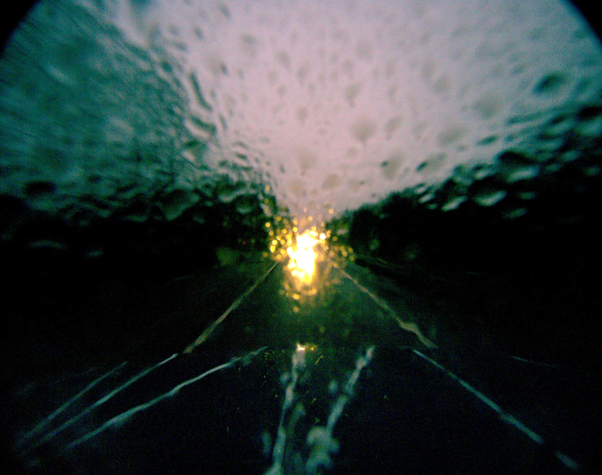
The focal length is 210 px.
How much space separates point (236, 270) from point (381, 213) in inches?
1454

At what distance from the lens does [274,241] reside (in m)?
65.7

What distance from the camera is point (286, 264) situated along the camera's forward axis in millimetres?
13210

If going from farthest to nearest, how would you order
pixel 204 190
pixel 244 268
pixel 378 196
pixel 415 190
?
pixel 378 196
pixel 415 190
pixel 204 190
pixel 244 268

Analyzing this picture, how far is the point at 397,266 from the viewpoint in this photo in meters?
12.4

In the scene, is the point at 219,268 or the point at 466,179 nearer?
the point at 219,268

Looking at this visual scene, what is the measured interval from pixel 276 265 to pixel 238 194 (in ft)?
97.6

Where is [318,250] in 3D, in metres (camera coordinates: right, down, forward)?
(2.05, 1.31, 25.87)

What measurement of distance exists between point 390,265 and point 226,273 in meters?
9.33

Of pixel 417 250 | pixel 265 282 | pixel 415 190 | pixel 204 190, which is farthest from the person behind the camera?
pixel 415 190

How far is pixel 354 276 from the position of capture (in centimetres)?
913

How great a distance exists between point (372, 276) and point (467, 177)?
21709 millimetres

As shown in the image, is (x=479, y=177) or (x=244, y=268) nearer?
(x=244, y=268)

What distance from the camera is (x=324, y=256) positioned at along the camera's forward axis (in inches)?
732

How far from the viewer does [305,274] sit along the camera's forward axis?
31.3ft

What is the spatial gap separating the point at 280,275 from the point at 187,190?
62.8 ft

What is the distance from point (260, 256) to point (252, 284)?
1335cm

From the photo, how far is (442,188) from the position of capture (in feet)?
73.8

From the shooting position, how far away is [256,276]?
9.73 metres

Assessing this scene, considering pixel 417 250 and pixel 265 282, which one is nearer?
pixel 265 282

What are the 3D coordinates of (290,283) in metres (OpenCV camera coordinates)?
(-0.41, 1.58, 7.75)

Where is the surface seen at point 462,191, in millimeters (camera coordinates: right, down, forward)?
(18906, -5751, 24988)

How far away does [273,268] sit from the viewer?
39.3 ft
